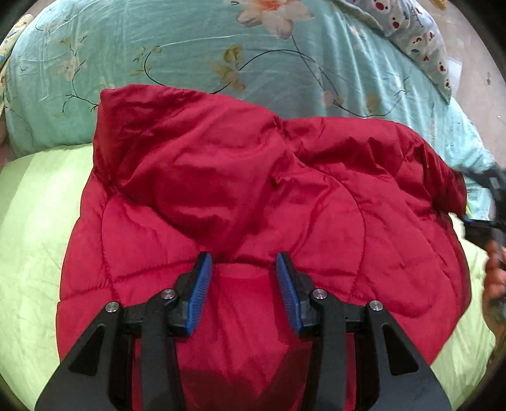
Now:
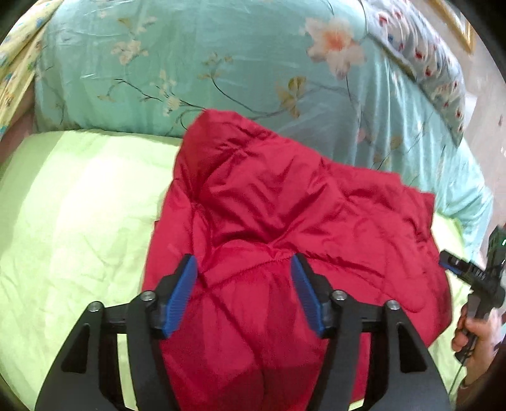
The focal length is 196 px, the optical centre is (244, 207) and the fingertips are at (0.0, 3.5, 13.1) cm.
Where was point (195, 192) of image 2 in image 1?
[114, 178]
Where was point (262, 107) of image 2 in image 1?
[201, 87]
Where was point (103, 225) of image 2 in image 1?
[60, 232]
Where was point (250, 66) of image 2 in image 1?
[180, 49]
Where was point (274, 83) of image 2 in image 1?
[208, 60]
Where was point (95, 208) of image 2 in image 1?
[55, 216]
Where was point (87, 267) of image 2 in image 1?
[48, 275]
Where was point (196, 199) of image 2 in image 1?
[116, 187]
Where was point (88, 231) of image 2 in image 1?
[48, 240]
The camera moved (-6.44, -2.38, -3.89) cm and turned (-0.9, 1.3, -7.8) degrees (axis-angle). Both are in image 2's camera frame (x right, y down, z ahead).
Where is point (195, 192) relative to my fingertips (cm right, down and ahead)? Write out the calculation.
In image 1: (114, 178)
Lens distortion: too large to triangulate
Depth ~ 18.6 cm
Right of the camera = (x - centre x) * depth / focal length = (195 - 244) * 18.6 / 196 = -4.7 cm
Down from the camera = (y - centre y) * depth / focal length = (192 - 207) * 18.6 / 196 = -1.4 cm
Offset = (right, down, depth) - fingertips = (-4.7, -1.4, 18.6) - (0.0, 3.5, 13.1) = (-4.7, -4.9, 5.5) cm
Between the fingers? no
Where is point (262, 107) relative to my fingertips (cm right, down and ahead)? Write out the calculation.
In image 1: (201, 87)
Lens distortion: too large to triangulate
Depth ~ 25.3 cm
Right of the camera ~ 2.5 cm
Down from the camera ~ -14.3 cm
Offset = (right, down, depth) - fingertips = (2.5, -14.3, 25.3) - (0.0, 3.5, 13.1) = (2.5, -17.8, 12.2) cm
Between the fingers? no
